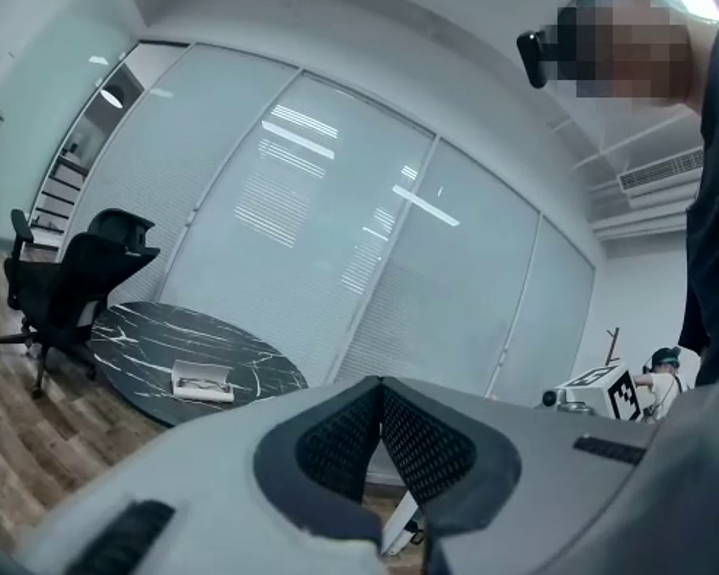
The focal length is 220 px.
(1) How far does the camera sit from the spot at pixel (x=419, y=182)?
Solution: 1.28 m.
(2) Identify whichever of the case at pixel (x=203, y=383) and the spot at pixel (x=306, y=201) lies farther from the camera. Don't guess: give skip if it isn't shown.
Solution: The spot at pixel (x=306, y=201).
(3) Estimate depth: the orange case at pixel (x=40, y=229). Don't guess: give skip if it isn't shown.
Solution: skip
